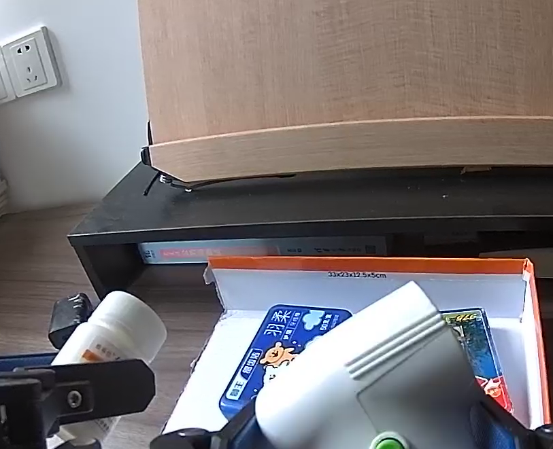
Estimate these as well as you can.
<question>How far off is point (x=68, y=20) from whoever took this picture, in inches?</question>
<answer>21.8 inches.</answer>
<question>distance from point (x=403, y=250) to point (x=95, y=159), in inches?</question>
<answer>18.1 inches.</answer>
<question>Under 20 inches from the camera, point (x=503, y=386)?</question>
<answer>Yes.</answer>
